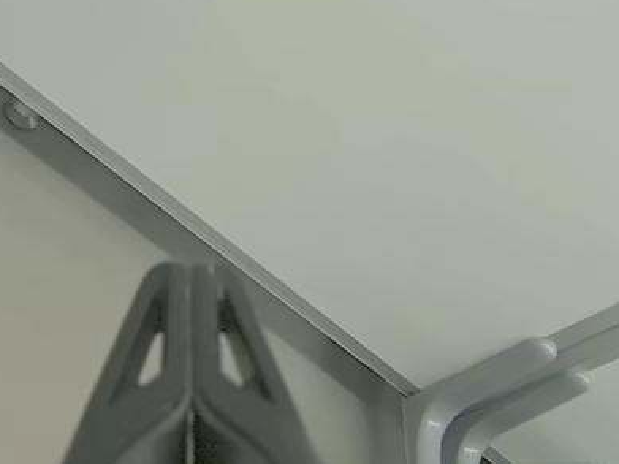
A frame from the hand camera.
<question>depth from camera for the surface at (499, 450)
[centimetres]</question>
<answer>104.2 centimeters</answer>
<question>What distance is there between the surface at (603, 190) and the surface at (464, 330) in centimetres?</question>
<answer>21.6 centimeters</answer>
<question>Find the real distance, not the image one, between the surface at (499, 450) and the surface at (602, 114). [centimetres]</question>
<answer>49.2 centimeters</answer>
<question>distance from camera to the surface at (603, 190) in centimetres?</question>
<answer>79.2 centimeters</answer>
